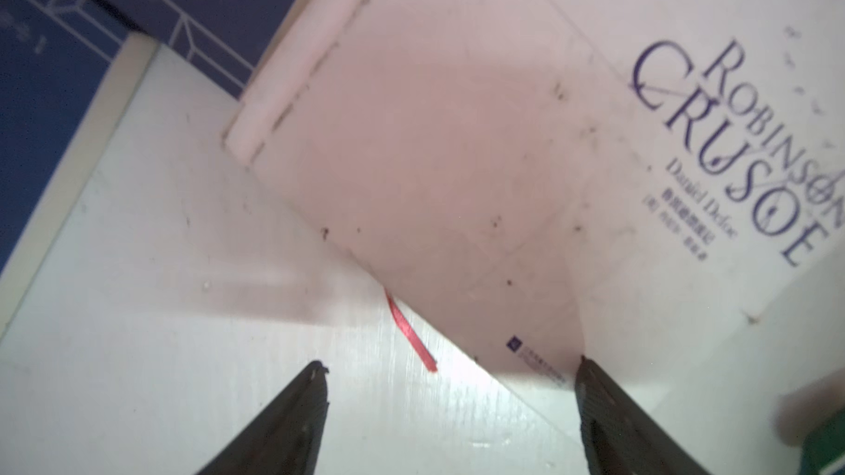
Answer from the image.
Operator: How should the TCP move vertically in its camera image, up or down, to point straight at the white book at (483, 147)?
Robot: up
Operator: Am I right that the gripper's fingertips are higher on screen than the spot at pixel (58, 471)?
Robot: yes
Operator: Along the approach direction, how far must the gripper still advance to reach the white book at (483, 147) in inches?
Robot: 0.7
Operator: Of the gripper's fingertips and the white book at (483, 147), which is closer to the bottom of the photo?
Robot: the gripper's fingertips
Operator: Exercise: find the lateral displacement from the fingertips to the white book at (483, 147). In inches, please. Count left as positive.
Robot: -0.4
